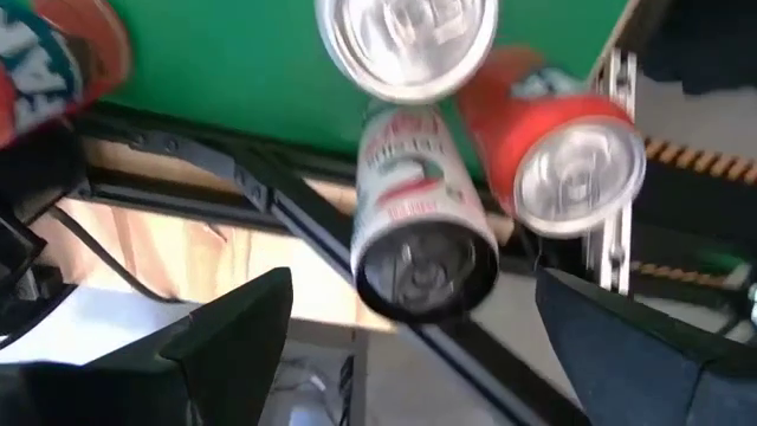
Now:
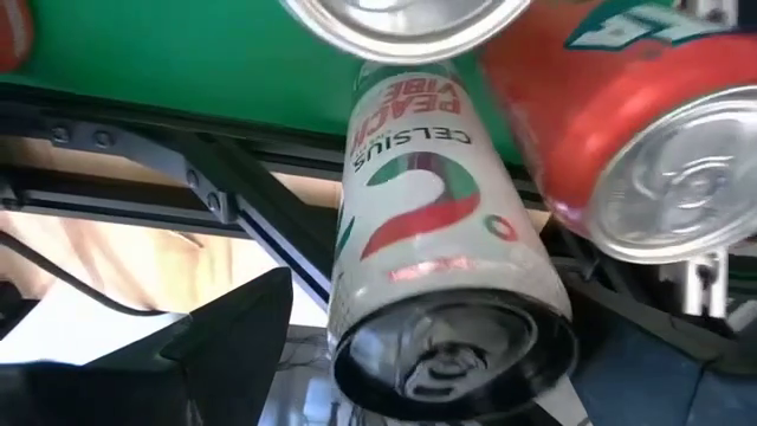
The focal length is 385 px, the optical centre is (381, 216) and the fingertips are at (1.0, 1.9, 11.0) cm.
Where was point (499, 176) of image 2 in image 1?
[461, 170]
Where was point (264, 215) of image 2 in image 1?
[295, 202]
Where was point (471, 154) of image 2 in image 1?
[442, 156]
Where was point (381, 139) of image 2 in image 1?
[388, 145]
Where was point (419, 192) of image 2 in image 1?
[407, 172]
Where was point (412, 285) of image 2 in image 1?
[401, 215]
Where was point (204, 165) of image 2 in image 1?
[251, 166]
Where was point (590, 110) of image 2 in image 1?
[514, 132]
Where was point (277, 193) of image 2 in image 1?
[306, 191]
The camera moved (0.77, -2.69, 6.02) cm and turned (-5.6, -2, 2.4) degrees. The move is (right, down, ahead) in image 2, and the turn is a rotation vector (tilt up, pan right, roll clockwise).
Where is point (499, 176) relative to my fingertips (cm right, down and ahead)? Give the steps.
Same point in image 1: (461, 170)
Lens distortion: small
Without the rotation = (461, 170) rotated by (5.6, 2, -2.4) degrees = (474, 127)
Disparity in y = 127 - 176 = -49 px
Pixels from centre = 127 - 216 = -89 px
Depth = (focal length · move down - pixels from centre · move ahead) / disparity = (385 · (-2.69) - (-89) · 6.02) / (-49) = (-1035.65 - (-535.78)) / (-49) = -499.87 / (-49) = 10.2 cm
Right of the camera = (x - centre x) · depth / focal length = (499 - 381) · 10.2 / 385 = 3.1 cm
Down from the camera = (y - centre y) · depth / focal length = (176 - 216) · 10.2 / 385 = -1.1 cm
From the fingertips = (right, down, depth) - fingertips = (3.1, -1.1, 10.2) - (1.0, 1.9, 11.0) = (2.1, -3.0, -0.8) cm
Between the fingers? no
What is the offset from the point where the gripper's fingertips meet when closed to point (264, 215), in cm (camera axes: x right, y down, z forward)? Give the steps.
Same point in image 1: (295, 202)
Lens distortion: small
Without the rotation = (295, 202) rotated by (5.6, 2, -2.4) degrees = (307, 168)
Disparity in y = 168 - 215 = -47 px
Pixels from centre = 168 - 216 = -48 px
Depth = (focal length · move down - pixels from centre · move ahead) / disparity = (385 · (-2.69) - (-48) · 6.02) / (-47) = (-1035.65 - (-288.96)) / (-47) = -746.69 / (-47) = 15.9 cm
Right of the camera = (x - centre x) · depth / focal length = (264 - 381) · 15.9 / 385 = -4.8 cm
Down from the camera = (y - centre y) · depth / focal length = (215 - 216) · 15.9 / 385 = 0.0 cm
From the fingertips = (right, down, depth) - fingertips = (-4.8, 0.0, 15.9) - (1.0, 1.9, 11.0) = (-5.8, -1.9, 4.9) cm
Between the fingers? no
